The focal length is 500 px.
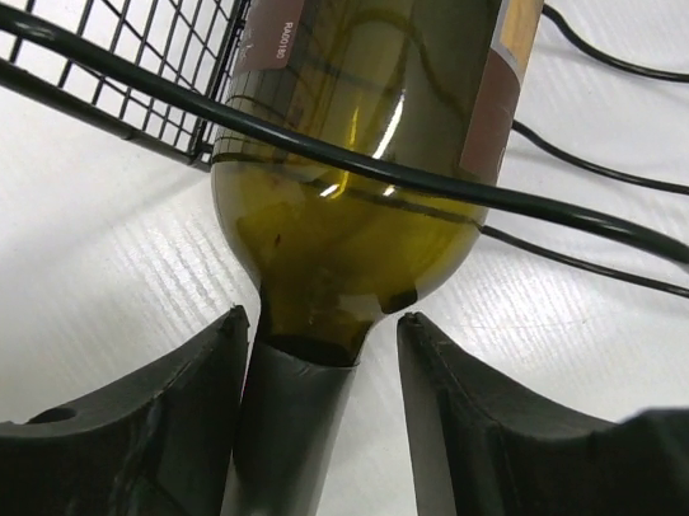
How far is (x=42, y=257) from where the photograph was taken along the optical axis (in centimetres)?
18.4

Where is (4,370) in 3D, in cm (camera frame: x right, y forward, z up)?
(-12.9, 18.7, -4.3)

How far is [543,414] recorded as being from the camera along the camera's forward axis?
0.239ft

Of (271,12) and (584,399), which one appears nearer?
(271,12)

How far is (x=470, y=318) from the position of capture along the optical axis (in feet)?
0.636

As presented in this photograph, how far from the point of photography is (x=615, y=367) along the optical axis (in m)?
0.198

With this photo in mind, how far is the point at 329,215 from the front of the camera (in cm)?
10.8

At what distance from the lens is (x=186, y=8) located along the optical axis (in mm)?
179

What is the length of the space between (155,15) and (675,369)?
243mm

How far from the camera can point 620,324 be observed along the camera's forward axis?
197 mm

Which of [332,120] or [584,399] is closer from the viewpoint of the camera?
[332,120]

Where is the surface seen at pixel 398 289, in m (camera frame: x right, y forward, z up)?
(0.013, 0.118, -0.007)

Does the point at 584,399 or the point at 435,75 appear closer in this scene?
the point at 435,75

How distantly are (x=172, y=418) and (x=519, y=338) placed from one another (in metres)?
0.153

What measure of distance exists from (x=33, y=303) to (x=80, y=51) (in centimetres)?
15.0

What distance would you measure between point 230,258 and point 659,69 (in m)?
0.179

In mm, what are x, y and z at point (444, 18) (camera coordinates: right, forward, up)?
(21, 104, 50)

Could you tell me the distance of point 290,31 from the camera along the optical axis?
108 millimetres

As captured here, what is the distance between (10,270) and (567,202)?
0.697 feet

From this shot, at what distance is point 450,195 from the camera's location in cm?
9.1

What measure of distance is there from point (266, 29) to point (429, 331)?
0.080 metres
